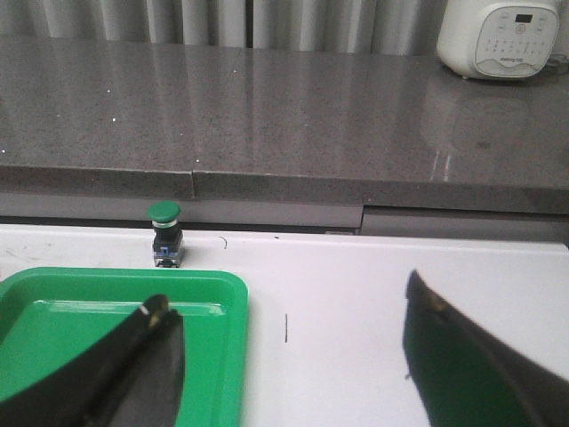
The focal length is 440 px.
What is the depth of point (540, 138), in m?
0.690
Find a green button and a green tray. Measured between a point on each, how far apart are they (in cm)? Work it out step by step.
Green button: at (163, 213), depth ≈ 50.7 cm
Green tray: at (56, 310), depth ≈ 47.0 cm
Difference in the image plane ≈ 14.6 cm
Depth difference = 50.7 - 47.0 = 3.7 cm
Distance = √(difference in the image plane² + depth difference²) = √(14.6² + 3.7²) = 15.1 cm
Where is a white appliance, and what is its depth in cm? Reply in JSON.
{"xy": [491, 39], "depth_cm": 84.8}
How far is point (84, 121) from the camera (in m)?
0.649
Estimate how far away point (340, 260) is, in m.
0.561
